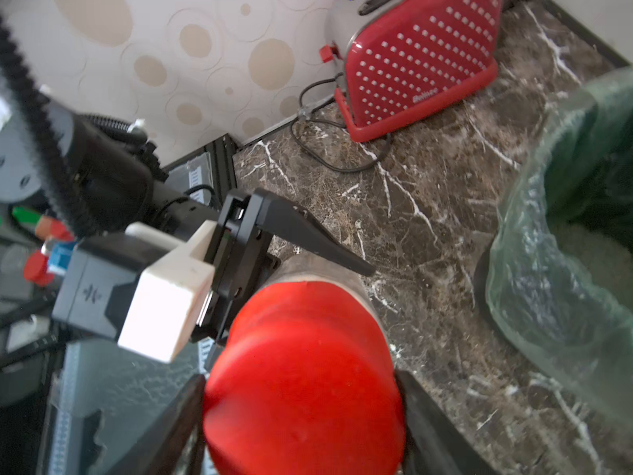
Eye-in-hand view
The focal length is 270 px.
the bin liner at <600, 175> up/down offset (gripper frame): 0.8 inches up
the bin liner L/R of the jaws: Right
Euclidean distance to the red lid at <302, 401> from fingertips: 0.9 inches
